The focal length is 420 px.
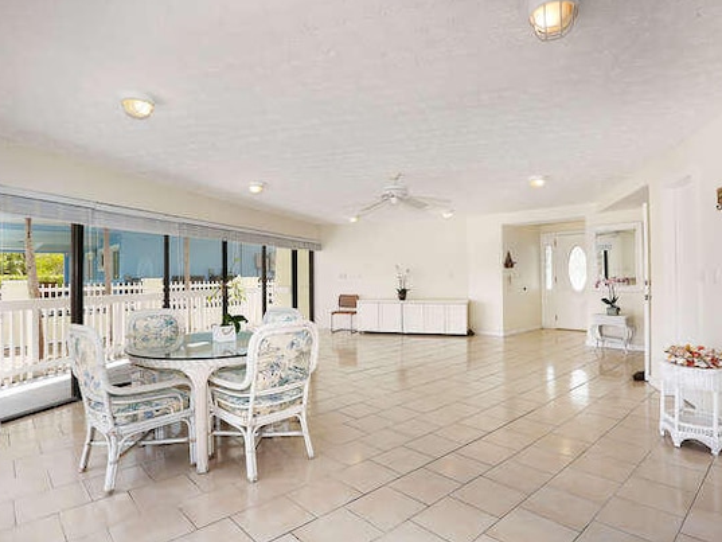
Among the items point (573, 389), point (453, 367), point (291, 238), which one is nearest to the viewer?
point (573, 389)

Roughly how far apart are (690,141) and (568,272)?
17.0ft

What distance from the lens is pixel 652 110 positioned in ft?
9.67

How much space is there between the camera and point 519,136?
3.49 m

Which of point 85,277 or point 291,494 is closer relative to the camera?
point 291,494

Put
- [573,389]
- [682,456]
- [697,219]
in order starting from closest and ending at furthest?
[682,456], [697,219], [573,389]

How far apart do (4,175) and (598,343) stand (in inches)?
296

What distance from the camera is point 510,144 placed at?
370cm

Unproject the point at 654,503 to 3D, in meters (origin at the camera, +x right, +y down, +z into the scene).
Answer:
(1.51, 1.20, 2.14)

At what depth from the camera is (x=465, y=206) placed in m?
6.85

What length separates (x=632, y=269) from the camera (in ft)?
20.5

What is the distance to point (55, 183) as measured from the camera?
3940mm

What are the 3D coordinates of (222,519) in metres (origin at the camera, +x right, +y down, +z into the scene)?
(-0.68, 1.22, 2.08)

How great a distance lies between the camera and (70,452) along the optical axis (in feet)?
9.67

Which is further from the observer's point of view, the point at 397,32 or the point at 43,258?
the point at 43,258

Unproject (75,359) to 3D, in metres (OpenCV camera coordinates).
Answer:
(-1.73, 0.54, 2.59)

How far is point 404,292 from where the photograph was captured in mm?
8242

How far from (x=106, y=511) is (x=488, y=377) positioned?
3831 mm

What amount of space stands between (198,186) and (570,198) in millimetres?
5189

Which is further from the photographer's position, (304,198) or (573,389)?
(304,198)

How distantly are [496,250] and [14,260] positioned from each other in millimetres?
6907

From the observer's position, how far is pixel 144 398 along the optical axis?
8.50 feet

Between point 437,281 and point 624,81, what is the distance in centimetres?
604
